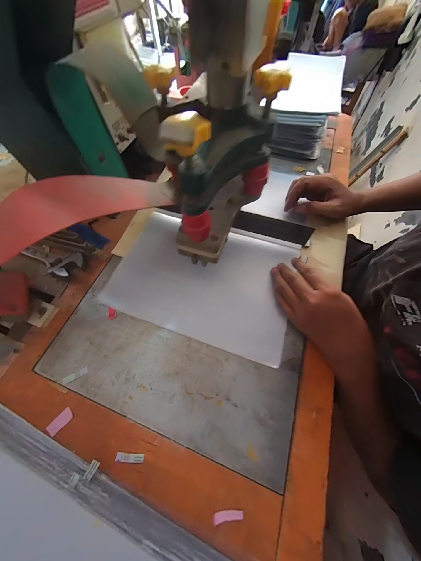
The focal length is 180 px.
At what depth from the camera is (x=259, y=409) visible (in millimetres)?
261

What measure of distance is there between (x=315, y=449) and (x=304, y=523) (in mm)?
74

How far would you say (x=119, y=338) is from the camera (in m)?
0.306

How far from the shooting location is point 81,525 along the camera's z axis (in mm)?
238

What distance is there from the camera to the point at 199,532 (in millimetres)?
209

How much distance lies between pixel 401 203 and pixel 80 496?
26.17 inches

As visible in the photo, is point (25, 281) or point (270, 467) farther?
point (25, 281)

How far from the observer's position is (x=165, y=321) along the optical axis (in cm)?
31.4

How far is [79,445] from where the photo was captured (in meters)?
0.244

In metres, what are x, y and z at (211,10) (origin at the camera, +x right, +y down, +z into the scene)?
(0.001, -0.204, 0.136)

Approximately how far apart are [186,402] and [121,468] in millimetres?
106

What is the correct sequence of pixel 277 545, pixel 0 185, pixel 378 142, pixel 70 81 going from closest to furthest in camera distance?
pixel 277 545 < pixel 70 81 < pixel 0 185 < pixel 378 142

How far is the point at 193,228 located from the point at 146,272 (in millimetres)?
158

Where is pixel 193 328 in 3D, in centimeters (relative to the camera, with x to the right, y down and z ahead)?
(-2.9, 8.3, 30.8)

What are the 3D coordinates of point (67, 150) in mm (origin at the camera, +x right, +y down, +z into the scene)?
(-302, -275, 383)

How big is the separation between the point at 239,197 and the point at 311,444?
370 millimetres

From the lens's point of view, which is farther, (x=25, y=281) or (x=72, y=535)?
(x=25, y=281)

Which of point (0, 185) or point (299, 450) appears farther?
point (0, 185)

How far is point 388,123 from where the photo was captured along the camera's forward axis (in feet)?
4.097

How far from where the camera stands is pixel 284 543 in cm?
20.7

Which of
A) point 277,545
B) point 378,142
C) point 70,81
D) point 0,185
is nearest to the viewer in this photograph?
point 277,545

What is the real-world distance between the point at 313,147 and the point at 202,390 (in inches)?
24.21

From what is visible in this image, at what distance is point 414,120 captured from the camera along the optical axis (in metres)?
1.002
